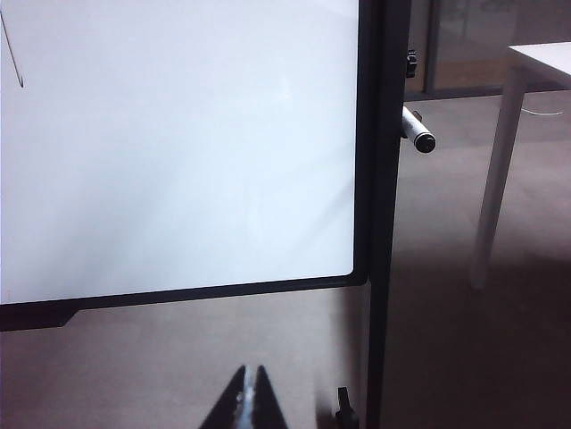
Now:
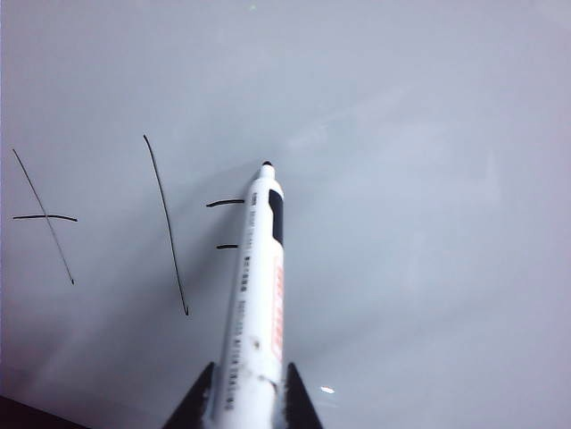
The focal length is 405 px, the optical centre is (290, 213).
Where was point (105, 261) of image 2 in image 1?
out of view
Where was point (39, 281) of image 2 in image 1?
out of view
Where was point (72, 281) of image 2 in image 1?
out of view
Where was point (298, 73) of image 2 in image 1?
out of view
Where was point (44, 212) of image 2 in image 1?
out of view
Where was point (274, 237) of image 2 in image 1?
out of view
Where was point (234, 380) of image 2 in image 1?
moved
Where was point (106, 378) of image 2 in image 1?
out of view
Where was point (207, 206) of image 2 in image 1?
out of view
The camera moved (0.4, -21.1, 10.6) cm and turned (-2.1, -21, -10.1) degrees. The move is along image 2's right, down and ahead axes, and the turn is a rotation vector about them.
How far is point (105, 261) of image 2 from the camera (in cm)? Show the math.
Same point in image 1: out of view, so can't triangulate
Estimated depth ≈ 27.3 cm
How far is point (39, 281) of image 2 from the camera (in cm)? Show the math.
Same point in image 1: out of view, so can't triangulate
Estimated depth ≈ 31.7 cm
